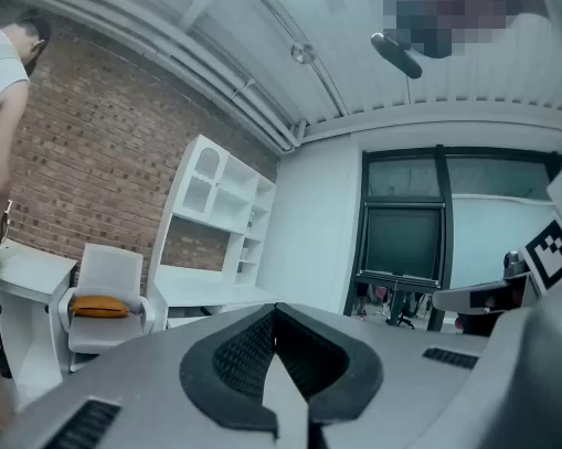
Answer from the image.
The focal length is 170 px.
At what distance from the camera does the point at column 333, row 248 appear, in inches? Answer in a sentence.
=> The distance between the lens and the point at column 333, row 248 is 63.9 inches.
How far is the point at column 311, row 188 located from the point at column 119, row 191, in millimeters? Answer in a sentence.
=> distance from the point at column 311, row 188 to the point at column 119, row 191 is roughly 1888 millimeters
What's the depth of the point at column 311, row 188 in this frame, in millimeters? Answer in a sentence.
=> Measured from the camera, the point at column 311, row 188 is 1967 millimeters away.
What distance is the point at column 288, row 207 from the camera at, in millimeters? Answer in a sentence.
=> The distance between the lens and the point at column 288, row 207 is 2073 millimeters.
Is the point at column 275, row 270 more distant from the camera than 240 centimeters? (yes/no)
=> no
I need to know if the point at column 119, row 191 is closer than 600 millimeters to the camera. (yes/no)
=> no
